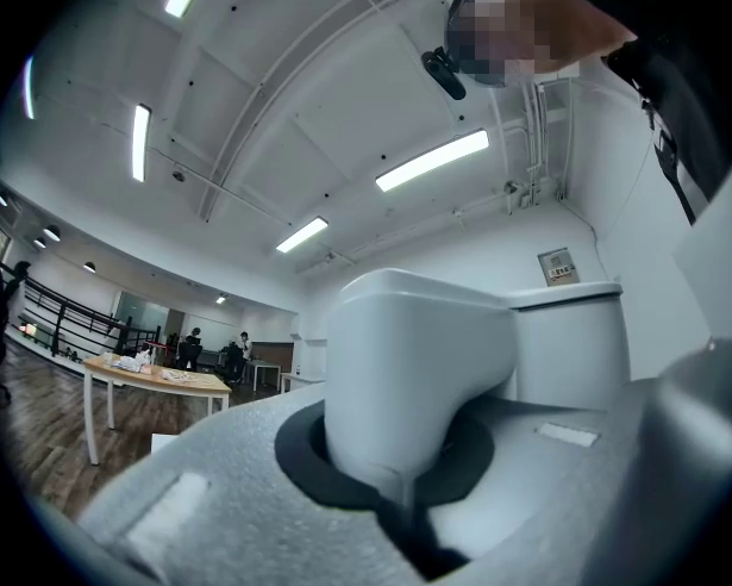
Which is nearest the camera out of the surface at <221, 254> and the surface at <473, 191>? I'd say the surface at <473, 191>.
I'd like the distance from the camera to the surface at <332, 156>. No need to be exact. The camera is 6 feet from the surface at <332, 156>.
Compute the depth of the surface at <210, 256> in camera coordinates. No need to be exact. 9 feet, roughly.
